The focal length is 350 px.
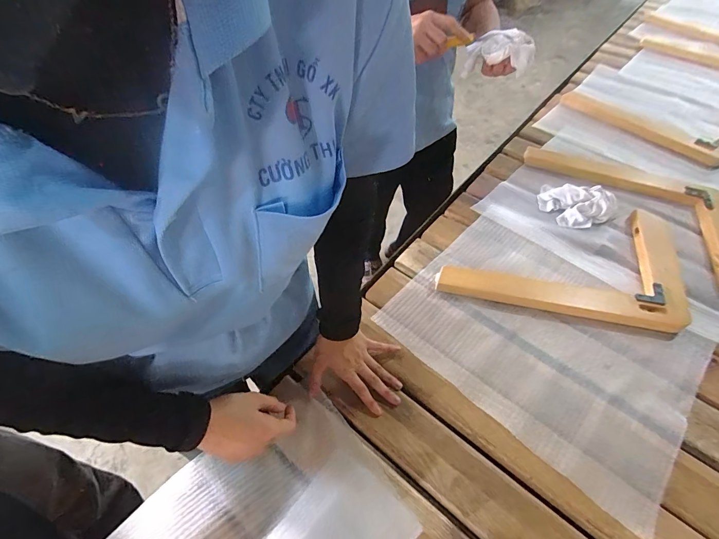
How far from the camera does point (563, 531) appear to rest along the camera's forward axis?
0.481m

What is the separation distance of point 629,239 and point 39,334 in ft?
3.310

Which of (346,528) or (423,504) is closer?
(346,528)

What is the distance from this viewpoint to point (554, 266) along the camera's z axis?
0.747 metres

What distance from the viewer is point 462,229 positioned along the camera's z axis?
84.4 cm

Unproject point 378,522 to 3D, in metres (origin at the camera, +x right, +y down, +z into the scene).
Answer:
(0.023, 0.300, 0.419)

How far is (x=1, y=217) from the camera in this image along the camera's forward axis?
0.131 m

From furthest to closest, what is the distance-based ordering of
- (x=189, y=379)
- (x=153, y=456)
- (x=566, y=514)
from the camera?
(x=153, y=456)
(x=566, y=514)
(x=189, y=379)

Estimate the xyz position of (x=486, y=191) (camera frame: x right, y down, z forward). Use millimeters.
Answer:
(334, -207, 929)

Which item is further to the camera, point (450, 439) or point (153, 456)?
point (153, 456)

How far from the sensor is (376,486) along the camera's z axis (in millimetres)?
454

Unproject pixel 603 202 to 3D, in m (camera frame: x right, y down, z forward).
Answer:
(0.578, -0.159, 0.836)

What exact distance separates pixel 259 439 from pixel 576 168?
3.315ft

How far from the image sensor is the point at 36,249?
163 mm

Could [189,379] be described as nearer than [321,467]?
Yes

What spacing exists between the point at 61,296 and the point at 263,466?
0.433 m

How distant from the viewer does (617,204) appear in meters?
0.891

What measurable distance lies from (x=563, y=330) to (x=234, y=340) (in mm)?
579

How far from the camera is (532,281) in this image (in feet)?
2.276

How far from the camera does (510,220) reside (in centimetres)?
83.7

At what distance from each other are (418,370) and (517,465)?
0.198m

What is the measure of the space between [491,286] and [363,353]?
0.289 meters

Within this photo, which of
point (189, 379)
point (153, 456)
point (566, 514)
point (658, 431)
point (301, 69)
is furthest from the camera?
point (153, 456)
